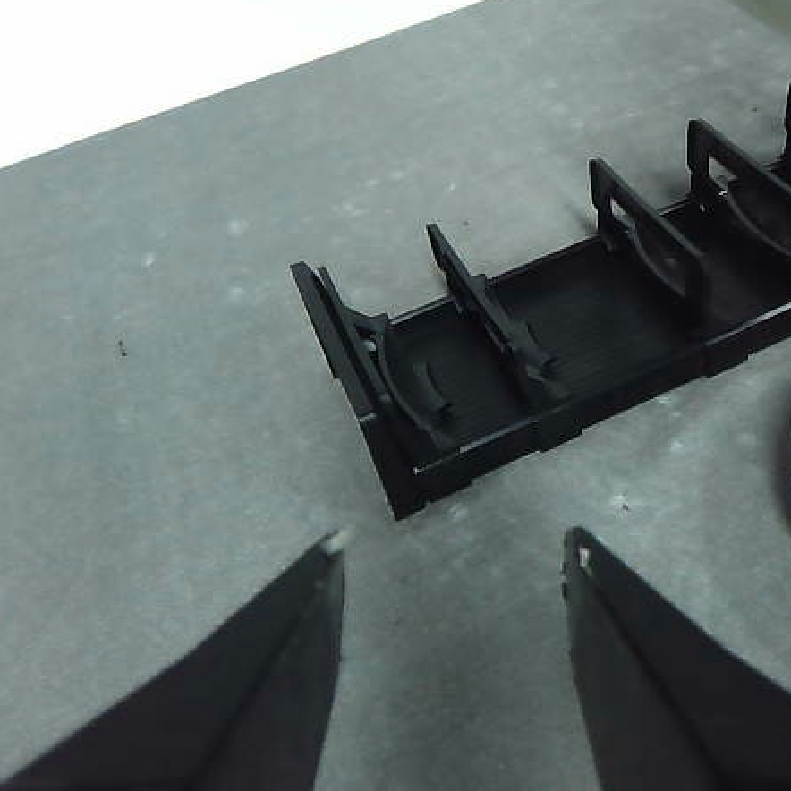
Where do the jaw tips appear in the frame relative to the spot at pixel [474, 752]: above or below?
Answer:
above
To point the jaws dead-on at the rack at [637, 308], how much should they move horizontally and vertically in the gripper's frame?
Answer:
10.2 centimetres right and 6.1 centimetres down
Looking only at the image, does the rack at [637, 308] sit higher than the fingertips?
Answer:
yes
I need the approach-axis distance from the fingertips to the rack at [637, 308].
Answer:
33.4 centimetres
